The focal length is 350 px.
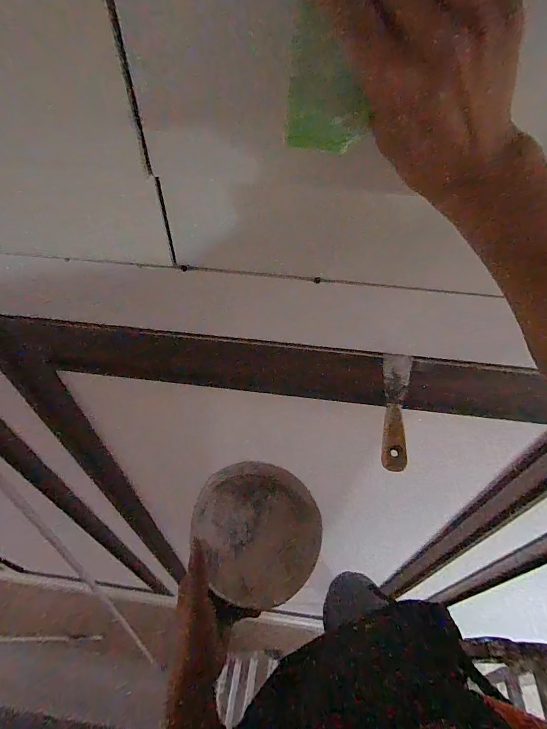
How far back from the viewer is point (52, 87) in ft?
0.98

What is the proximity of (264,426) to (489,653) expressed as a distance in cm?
51.6

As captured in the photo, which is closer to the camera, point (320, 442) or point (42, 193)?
point (42, 193)

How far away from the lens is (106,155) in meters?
0.35

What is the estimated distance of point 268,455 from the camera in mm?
672

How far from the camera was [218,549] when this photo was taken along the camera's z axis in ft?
1.53

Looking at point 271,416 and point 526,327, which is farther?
point 271,416

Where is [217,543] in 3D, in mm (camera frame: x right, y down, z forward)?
(-76, 242, 469)

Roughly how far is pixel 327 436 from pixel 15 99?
613 millimetres

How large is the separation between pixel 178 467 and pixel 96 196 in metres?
0.44

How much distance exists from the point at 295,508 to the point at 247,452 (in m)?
0.20

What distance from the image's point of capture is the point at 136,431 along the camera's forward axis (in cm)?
57.5

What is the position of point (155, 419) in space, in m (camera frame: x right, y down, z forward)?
(-0.203, 0.095, 0.599)

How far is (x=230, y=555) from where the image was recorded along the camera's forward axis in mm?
466

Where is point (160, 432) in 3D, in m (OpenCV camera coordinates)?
(-0.197, 0.118, 0.603)

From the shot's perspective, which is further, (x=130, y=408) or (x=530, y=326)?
(x=130, y=408)

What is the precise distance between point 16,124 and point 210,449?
51.5 centimetres

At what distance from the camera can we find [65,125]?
320 millimetres

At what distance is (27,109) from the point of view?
292 millimetres

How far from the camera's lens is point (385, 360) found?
45.2 cm

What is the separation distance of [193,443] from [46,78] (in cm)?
51.8

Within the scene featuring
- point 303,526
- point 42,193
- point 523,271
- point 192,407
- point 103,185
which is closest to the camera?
point 523,271

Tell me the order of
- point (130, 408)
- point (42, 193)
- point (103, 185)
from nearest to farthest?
point (42, 193), point (103, 185), point (130, 408)
